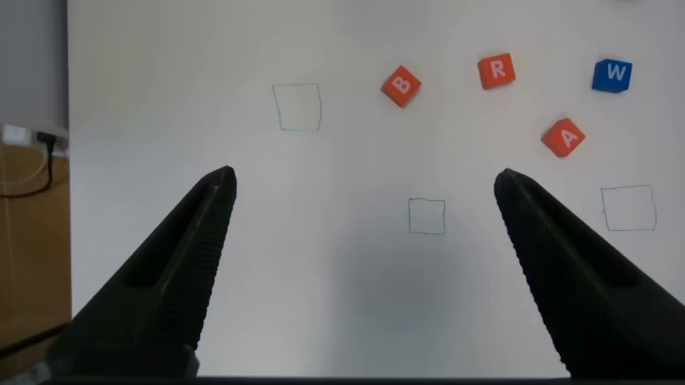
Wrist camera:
Seen from the camera, which direction should I sweep my arm to get from the block at column 400, row 86 over to the cube at column 562, row 138: right or left? Right.
In the picture, is moving to the cube at column 562, row 138 from the centre a move away from or towards the left edge? Away from.
